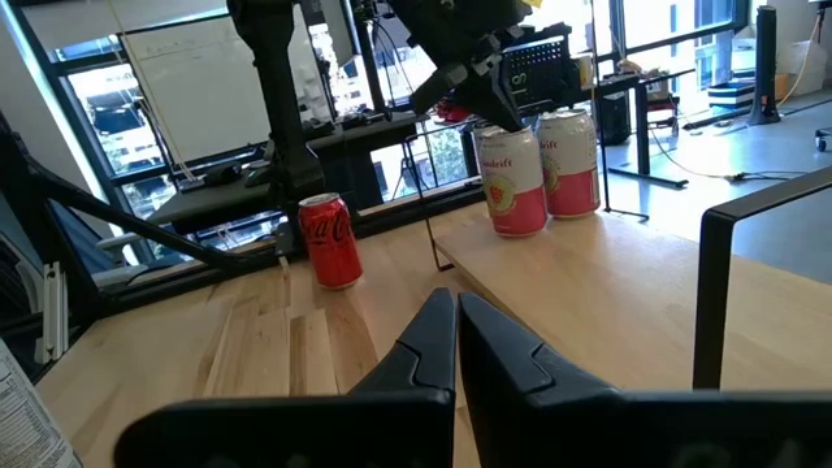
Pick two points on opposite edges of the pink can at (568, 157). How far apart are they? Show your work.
Real size ≈ 12.2 cm
Opposite edges: (564, 111), (574, 215)
Size in the image = √((574 - 564)² + (215 - 111)²) = 104 px
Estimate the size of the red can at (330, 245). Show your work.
Real size ≈ 12.9 cm
Opposite edges: (318, 195), (342, 288)
Size in the image = √((342 - 318)² + (288 - 195)²) = 96 px
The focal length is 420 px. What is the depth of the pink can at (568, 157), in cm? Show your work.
Distance from the camera = focal length × real size / size in the image = 420 × 12.2 / 104 = 49.3 cm
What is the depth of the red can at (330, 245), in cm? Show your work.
Distance from the camera = focal length × real size / size in the image = 420 × 12.9 / 96 = 56.4 cm
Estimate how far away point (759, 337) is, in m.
0.270
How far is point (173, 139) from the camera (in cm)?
214.6
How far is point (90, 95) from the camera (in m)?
2.925
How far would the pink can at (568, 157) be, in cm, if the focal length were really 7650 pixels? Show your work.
Distance from the camera = focal length × real size / size in the image = 7650 × 12.2 / 104 = 897.4 cm
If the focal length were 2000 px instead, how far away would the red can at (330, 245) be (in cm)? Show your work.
Distance from the camera = focal length × real size / size in the image = 2000 × 12.9 / 96 = 268.8 cm
